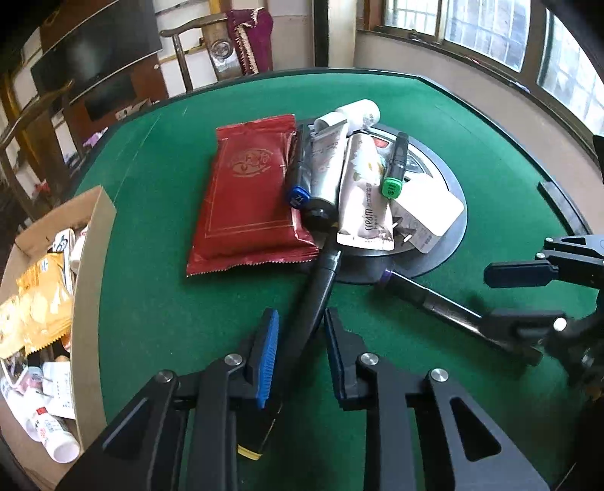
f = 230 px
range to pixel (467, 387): 10.4 cm.
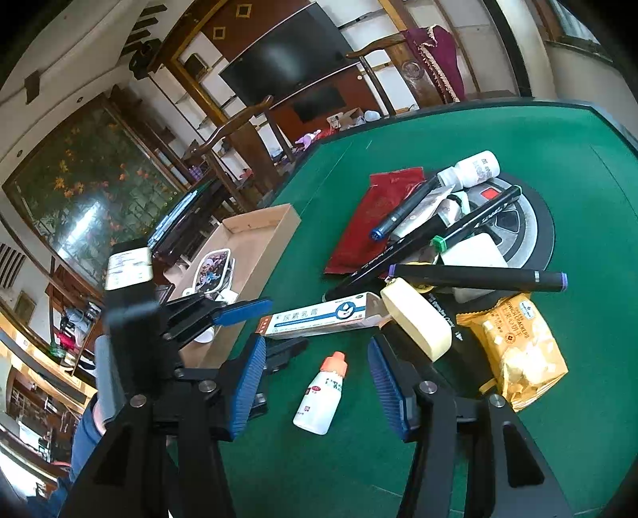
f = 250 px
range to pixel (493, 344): 12.2 cm.
